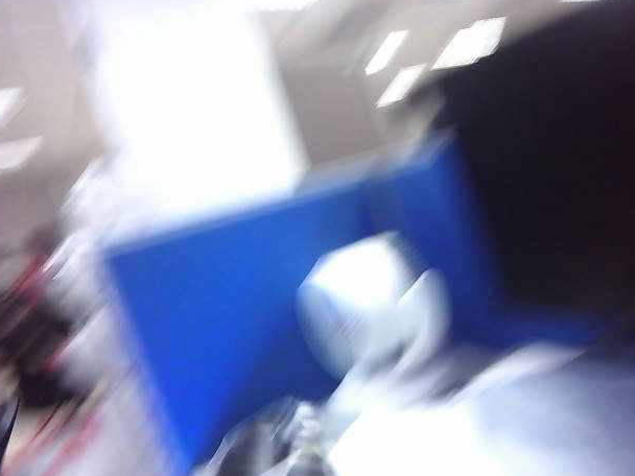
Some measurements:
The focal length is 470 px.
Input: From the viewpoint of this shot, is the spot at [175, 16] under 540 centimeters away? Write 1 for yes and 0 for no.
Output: 1
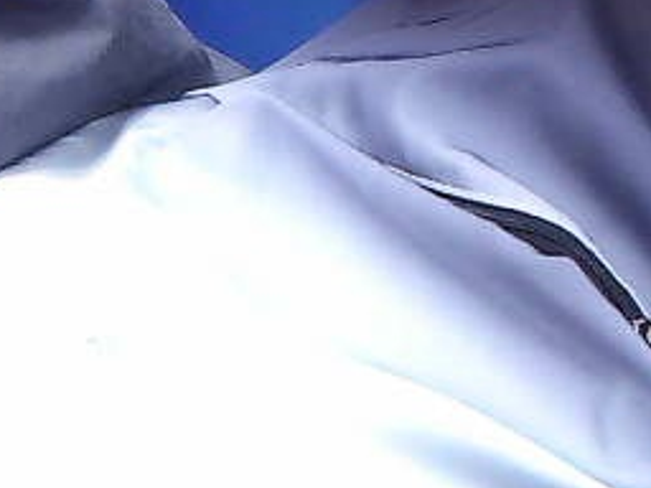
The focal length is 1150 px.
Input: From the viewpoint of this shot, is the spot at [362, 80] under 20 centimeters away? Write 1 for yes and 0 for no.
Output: 0
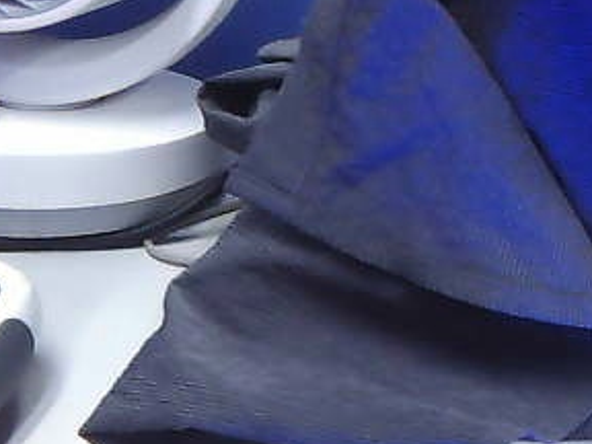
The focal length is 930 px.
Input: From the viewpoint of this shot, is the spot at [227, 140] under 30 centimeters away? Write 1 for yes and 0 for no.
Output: 0
